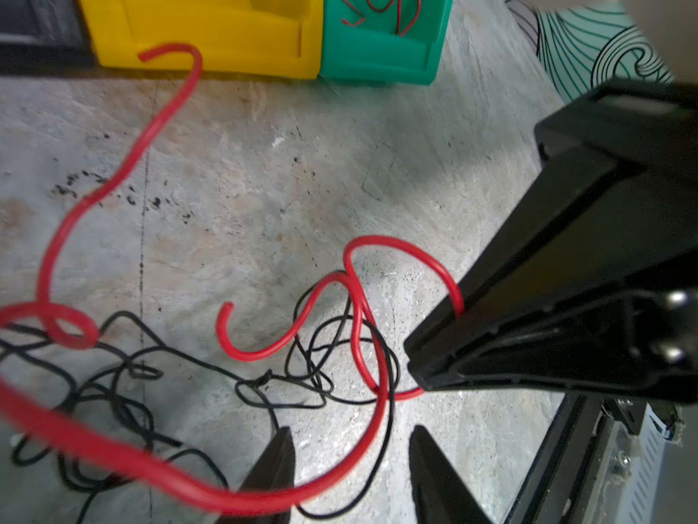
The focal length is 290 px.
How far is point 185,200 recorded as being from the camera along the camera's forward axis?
163mm

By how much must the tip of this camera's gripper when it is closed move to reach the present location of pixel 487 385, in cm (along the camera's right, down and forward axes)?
(4.7, -1.4, 0.4)

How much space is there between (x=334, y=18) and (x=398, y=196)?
4.67 inches

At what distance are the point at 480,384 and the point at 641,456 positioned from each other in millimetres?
323

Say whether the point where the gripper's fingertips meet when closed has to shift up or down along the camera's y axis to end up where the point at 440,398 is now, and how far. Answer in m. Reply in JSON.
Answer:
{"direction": "down", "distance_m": 0.035}

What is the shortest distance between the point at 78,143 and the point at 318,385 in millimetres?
168

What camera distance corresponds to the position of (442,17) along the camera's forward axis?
239 millimetres

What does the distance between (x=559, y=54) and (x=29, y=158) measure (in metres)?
0.717

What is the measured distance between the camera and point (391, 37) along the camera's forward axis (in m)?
0.225

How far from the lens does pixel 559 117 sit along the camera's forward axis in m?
0.099

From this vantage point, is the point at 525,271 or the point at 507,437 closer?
the point at 525,271

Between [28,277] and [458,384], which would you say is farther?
[28,277]

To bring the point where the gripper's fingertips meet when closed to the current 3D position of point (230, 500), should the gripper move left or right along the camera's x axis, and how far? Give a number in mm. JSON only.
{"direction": "left", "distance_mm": 24}

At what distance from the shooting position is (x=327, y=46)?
0.636 feet

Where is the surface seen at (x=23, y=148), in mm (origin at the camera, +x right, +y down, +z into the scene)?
(-149, -49, 137)

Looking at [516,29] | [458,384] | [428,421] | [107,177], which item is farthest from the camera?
[516,29]

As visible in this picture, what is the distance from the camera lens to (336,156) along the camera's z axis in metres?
0.224

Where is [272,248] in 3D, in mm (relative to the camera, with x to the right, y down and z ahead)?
(-46, -7, 178)

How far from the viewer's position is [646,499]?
262 millimetres

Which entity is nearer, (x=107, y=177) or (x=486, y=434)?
(x=107, y=177)

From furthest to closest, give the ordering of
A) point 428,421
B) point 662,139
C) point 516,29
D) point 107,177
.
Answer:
point 516,29 > point 428,421 > point 107,177 > point 662,139

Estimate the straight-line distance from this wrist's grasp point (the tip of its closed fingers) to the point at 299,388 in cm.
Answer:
7.3

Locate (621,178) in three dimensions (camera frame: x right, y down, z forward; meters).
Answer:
(0.069, -0.020, 0.075)

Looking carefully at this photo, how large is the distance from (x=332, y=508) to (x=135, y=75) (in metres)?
0.247

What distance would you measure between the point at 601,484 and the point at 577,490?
0.030 m

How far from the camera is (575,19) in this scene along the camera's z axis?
0.501 meters

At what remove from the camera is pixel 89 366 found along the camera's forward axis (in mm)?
124
